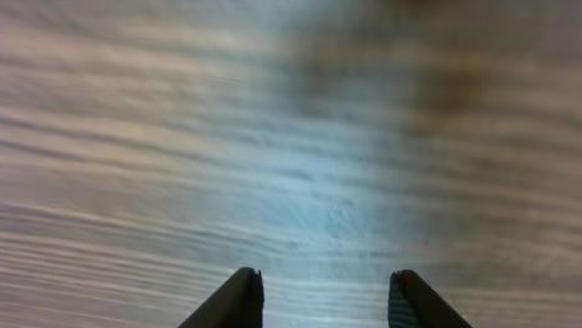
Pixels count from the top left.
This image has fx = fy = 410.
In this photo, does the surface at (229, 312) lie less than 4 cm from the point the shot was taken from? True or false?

False

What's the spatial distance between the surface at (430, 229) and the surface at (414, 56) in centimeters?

6.0 cm

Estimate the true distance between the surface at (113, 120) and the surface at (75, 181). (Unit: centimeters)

3.3 cm

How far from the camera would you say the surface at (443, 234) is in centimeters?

13.3 cm

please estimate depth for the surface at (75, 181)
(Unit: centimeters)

14.9 cm

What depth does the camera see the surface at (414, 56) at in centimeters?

10.3 cm

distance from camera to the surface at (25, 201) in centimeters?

15.9 cm

